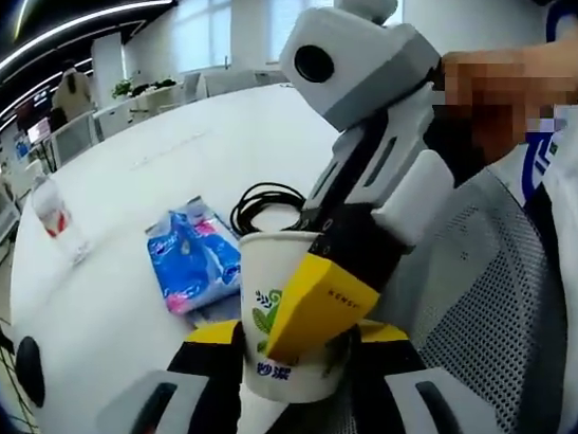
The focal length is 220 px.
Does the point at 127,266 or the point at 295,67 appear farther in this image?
the point at 127,266

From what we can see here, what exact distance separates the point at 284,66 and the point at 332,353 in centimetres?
14.7

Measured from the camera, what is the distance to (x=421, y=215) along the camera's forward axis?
0.064 meters

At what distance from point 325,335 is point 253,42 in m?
3.432

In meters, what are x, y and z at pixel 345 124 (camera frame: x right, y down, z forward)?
(0.033, -0.056, 0.123)

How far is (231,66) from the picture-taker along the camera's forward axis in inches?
108.54

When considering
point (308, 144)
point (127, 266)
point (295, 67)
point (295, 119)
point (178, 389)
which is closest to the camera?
point (178, 389)

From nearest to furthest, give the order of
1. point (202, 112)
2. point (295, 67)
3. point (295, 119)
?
point (295, 67), point (295, 119), point (202, 112)

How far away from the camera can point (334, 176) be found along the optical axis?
0.373 feet

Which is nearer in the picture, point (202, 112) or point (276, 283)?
point (276, 283)

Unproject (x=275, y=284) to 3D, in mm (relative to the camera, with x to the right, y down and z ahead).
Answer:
(-6, 27, 88)

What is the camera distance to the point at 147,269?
237 millimetres

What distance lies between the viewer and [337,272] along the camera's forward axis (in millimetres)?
67

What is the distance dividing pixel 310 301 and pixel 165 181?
1.413 ft

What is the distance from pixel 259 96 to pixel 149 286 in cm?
112.9

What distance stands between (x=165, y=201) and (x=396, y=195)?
0.376 m

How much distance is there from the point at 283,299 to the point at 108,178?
1.972 feet

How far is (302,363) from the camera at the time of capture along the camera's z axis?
0.083 metres

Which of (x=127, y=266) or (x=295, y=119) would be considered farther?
(x=295, y=119)

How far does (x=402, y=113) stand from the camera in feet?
0.261

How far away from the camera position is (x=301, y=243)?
0.087 m

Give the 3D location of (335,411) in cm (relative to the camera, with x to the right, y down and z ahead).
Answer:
(3.7, 16.0, 13.0)

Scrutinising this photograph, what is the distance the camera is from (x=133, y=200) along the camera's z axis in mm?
352
